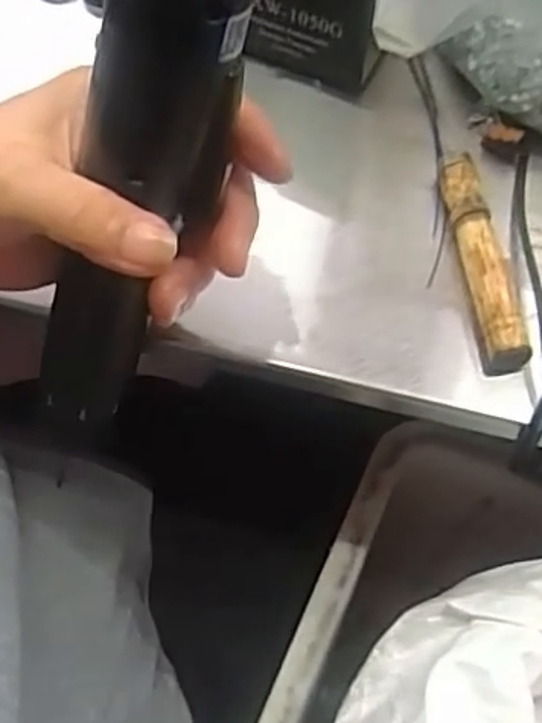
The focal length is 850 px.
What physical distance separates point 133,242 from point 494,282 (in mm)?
152

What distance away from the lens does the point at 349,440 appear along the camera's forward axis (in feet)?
1.526

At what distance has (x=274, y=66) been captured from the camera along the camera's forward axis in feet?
1.306

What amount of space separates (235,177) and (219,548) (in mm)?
252

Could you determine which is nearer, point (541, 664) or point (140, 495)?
point (541, 664)

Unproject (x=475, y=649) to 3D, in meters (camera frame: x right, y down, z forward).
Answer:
(0.084, 0.117, 0.347)

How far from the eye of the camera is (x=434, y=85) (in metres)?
0.393

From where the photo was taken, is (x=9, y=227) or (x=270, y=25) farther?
(x=270, y=25)

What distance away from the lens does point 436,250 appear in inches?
13.96

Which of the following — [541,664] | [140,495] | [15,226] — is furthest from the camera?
[140,495]

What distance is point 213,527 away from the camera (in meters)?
0.470

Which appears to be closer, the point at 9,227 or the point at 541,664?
the point at 9,227

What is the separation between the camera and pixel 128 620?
0.382 meters

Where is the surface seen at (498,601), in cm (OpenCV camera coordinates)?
(9.7, 10.2, 35.9)

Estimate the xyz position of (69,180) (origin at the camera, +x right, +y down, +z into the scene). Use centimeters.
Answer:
(-5.9, -5.4, 25.0)

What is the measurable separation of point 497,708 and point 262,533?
0.555ft

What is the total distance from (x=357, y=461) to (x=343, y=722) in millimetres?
135

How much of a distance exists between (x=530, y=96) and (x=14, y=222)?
0.227m

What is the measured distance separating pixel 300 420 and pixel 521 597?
0.515ft

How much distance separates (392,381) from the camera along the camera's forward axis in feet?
1.085

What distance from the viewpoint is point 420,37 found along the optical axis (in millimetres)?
313

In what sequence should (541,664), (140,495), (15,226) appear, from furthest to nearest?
1. (140,495)
2. (541,664)
3. (15,226)

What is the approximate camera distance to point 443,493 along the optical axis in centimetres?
48.3
